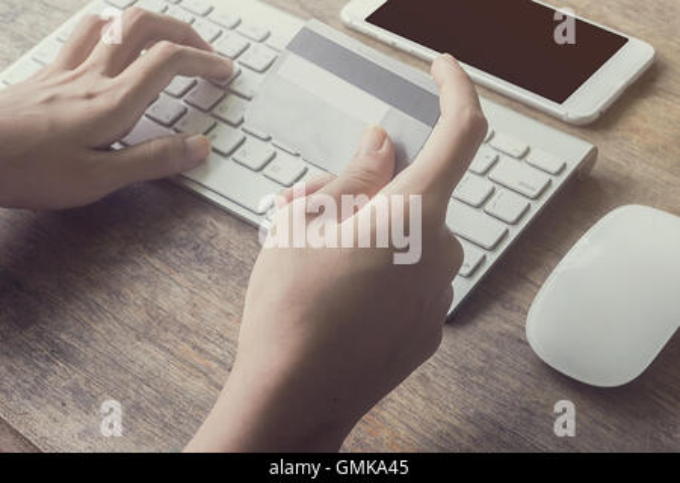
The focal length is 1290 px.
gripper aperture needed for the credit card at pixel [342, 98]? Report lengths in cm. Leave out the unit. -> 8.1
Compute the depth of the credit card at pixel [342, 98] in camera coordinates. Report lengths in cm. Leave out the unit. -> 57.4
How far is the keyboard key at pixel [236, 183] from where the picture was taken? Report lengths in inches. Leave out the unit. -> 23.4
